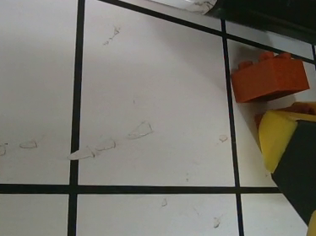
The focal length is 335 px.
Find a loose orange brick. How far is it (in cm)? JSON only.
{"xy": [271, 79], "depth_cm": 18.9}
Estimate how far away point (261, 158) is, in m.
0.211
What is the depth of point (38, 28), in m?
0.158
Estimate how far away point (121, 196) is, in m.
0.157
